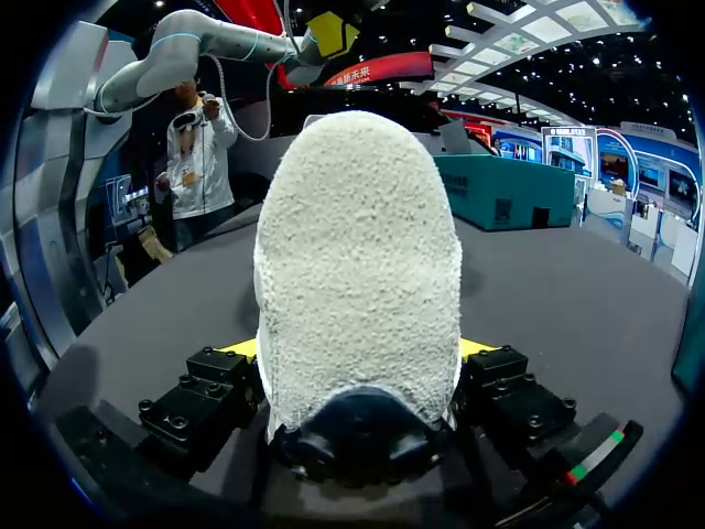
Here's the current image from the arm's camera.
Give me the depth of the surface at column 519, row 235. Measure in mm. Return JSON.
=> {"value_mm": 359}
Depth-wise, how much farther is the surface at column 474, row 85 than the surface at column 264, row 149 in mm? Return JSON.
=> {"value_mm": 2021}
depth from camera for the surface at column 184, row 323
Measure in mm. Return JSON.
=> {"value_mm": 177}
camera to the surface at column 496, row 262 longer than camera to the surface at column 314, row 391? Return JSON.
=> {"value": true}
